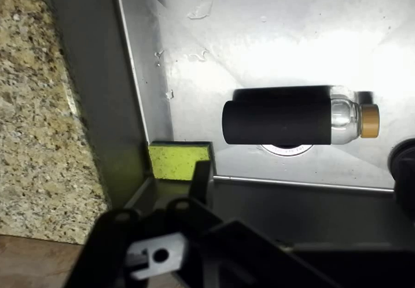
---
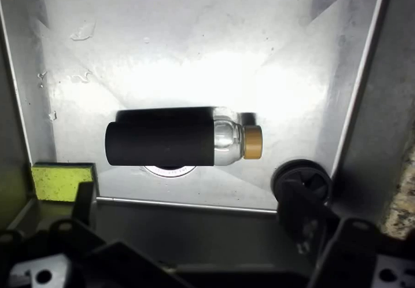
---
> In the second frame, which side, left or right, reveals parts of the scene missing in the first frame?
right
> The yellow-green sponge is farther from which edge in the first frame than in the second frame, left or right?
left
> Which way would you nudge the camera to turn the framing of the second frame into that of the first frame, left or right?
left
